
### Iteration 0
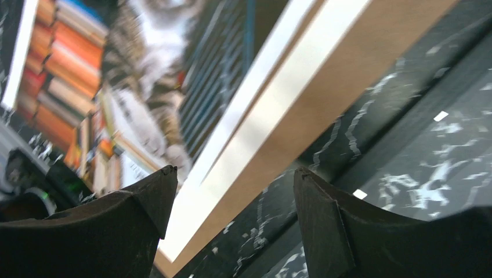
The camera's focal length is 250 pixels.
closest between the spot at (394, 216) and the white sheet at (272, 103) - The spot at (394, 216)

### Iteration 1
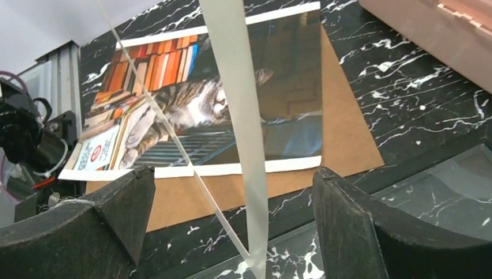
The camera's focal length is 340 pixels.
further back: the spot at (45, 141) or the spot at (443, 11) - The spot at (45, 141)

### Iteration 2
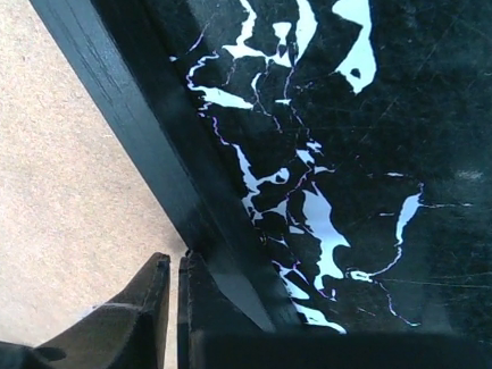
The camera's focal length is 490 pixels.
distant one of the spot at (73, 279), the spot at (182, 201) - The spot at (73, 279)

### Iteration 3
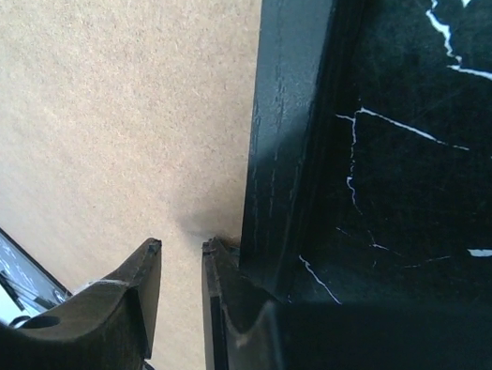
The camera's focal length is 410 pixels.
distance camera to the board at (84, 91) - 150 mm
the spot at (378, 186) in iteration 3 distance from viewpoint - 106 mm
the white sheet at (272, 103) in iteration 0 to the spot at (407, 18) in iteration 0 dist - 108 mm

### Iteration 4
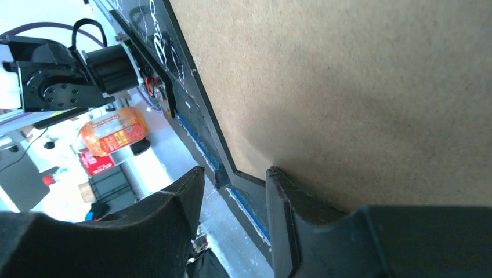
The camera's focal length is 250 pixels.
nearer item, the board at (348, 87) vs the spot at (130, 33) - The board at (348, 87)
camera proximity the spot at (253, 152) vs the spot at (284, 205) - The spot at (284, 205)
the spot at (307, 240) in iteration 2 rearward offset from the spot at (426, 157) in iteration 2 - 34 mm
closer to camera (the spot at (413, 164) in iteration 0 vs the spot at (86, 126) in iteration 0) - The spot at (413, 164) in iteration 0
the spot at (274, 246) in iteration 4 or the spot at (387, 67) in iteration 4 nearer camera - The spot at (387, 67) in iteration 4
